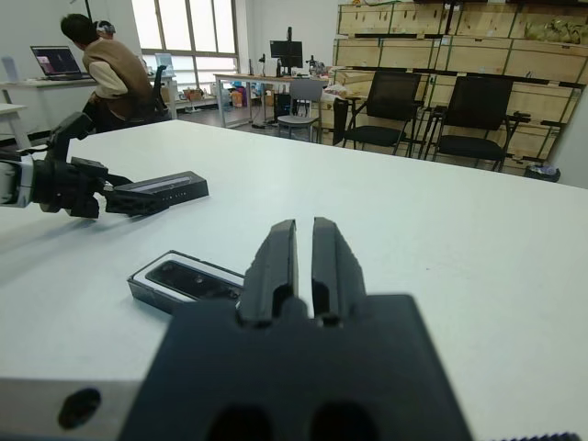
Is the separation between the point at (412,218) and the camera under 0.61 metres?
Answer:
yes
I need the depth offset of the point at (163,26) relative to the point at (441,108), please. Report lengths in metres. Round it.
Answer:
1.4 metres
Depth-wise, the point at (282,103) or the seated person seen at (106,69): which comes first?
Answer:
the seated person seen at (106,69)
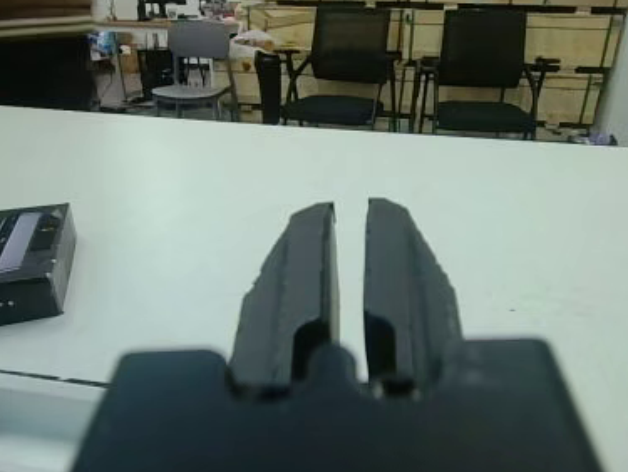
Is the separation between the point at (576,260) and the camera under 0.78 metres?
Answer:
yes
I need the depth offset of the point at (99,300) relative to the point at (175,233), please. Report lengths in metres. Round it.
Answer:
-0.1 metres
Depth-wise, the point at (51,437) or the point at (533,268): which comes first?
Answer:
the point at (51,437)
